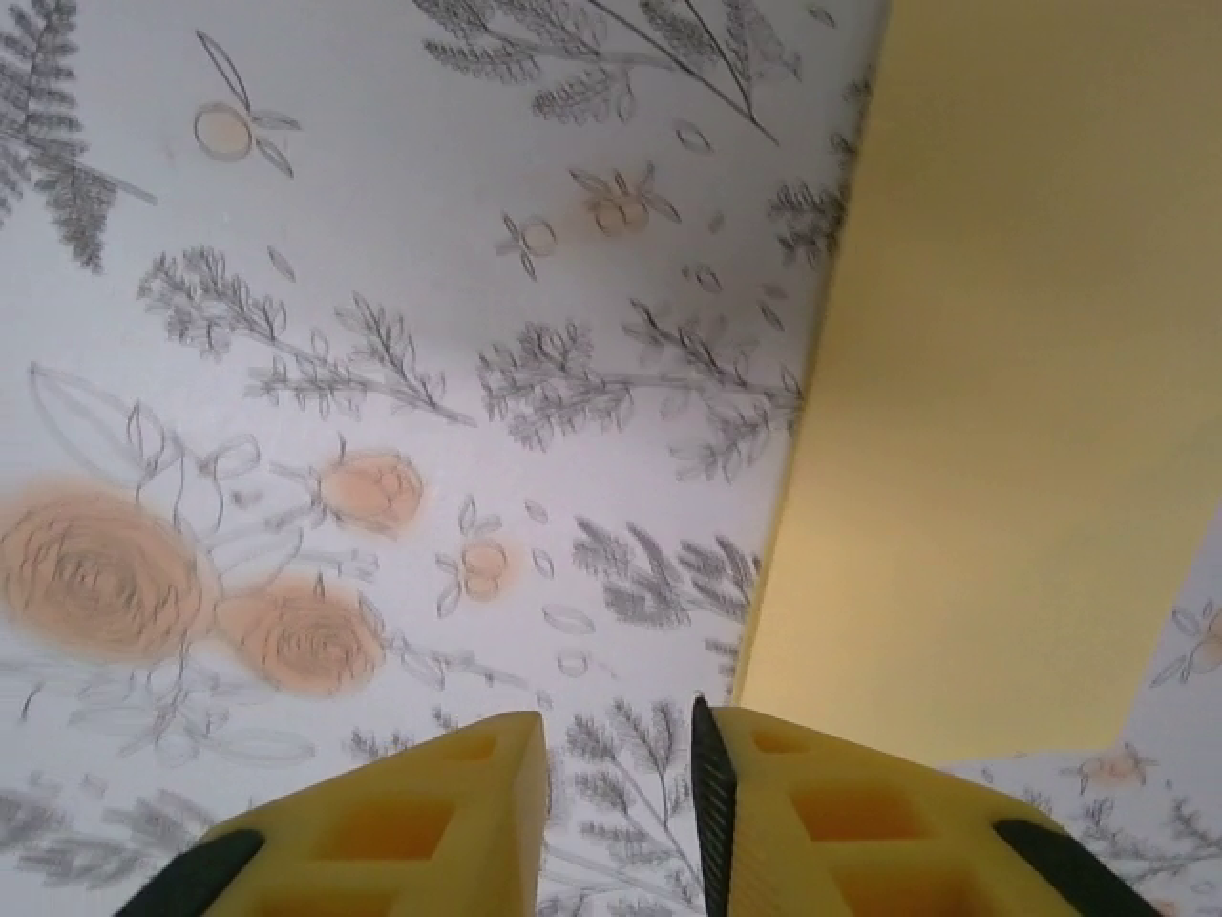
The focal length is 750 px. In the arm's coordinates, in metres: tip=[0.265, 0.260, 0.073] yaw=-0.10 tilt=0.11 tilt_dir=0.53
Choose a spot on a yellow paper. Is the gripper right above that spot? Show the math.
Yellow paper: pixel (1007, 459)
Where the gripper would land: (592, 523)
Error right in the picture ≈ 0.086 m
Error up in the picture ≈ 0.010 m
Picture right, in the arm's axes = (cos(yaw), sin(yaw)) = (cos(-0.10), sin(-0.10)) = (0.995, -0.100)
Picture up, in the arm's axes = (-sin(yaw), cos(yaw)) = (0.100, 0.995)
Move = error right · picture right + error up · picture up = 0.086 · (0.995, -0.100) + 0.010 · (0.100, 0.995) = (0.087, 0.001) m
Target = tip + move = (0.265, 0.260) + (0.087, 0.001) = (0.352, 0.261) m
Distance to move = √(0.087² + 0.001²) = 0.087 m
Lined up (within 0.02 m)? 0.087 ≥ 0.02, so no
